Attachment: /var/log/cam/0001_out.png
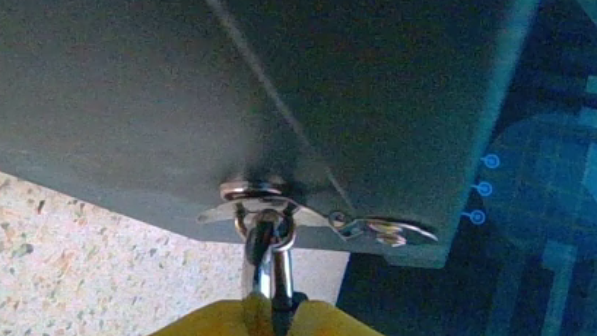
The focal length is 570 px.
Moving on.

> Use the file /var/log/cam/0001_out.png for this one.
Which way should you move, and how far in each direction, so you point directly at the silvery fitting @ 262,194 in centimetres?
left: 0.1 centimeters, up: 1.9 centimeters
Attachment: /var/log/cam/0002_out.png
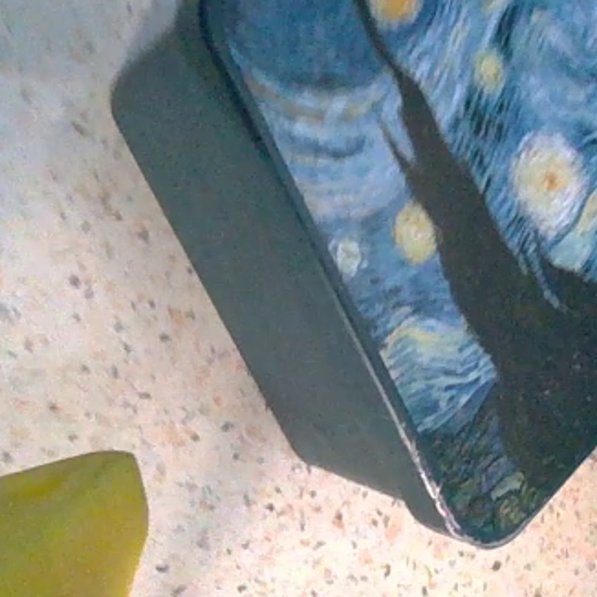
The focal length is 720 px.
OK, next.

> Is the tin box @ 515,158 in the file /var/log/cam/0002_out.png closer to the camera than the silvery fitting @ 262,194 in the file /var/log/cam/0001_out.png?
no
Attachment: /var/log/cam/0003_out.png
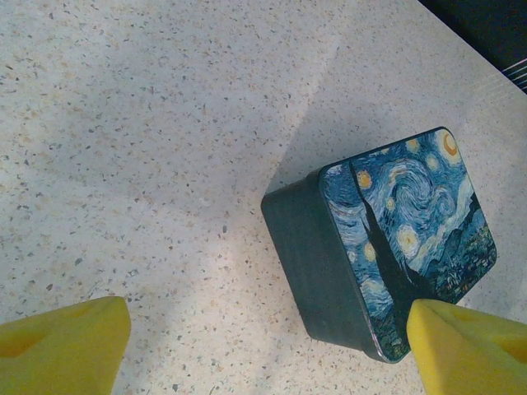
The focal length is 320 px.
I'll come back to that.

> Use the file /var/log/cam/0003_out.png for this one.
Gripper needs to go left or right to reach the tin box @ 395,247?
right
